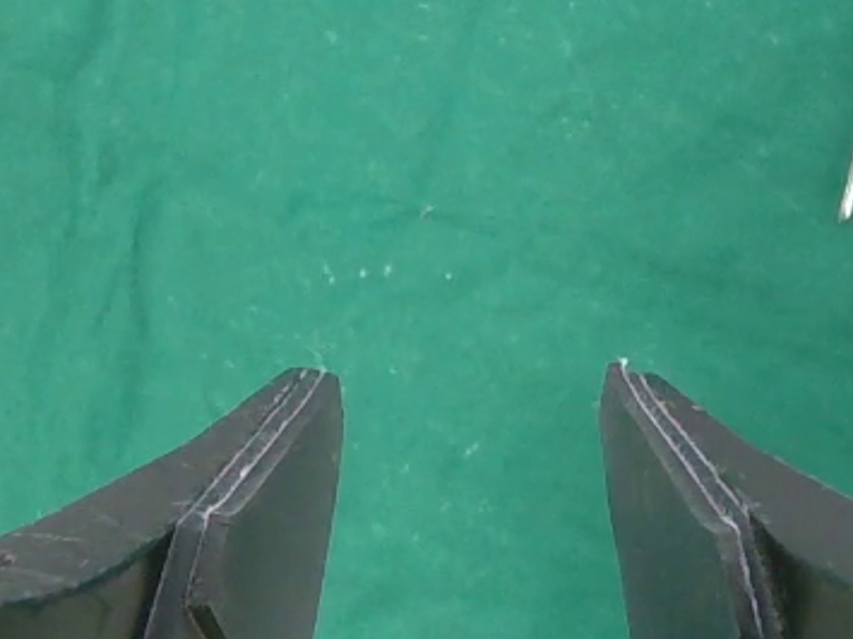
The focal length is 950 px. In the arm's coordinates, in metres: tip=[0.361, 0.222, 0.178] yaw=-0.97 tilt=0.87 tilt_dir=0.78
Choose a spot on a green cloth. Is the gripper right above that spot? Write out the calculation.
Green cloth: pixel (409, 39)
Going straight down, the gripper lands at: (562, 307)
Gap right in the image: about -0.054 m
Gap up in the image: about 0.091 m
Image right, in the arm's axes = (cos(yaw), sin(yaw)) = (cos(-0.97), sin(-0.97)) = (0.565, -0.825)
Image up, in the arm's axes = (-sin(yaw), cos(yaw)) = (0.825, 0.565)
Move = gap right * image right + gap up * image up = -0.054 * (0.565, -0.825) + 0.091 * (0.825, 0.565) = (0.045, 0.096) m
New position = tip + move = (0.361, 0.222) + (0.045, 0.096) = (0.406, 0.318) m
Distance to move = sqrt(0.045^2 + 0.096^2) = 0.106 m
Lined up (within 0.02 m)? 0.106 >= 0.02, so no
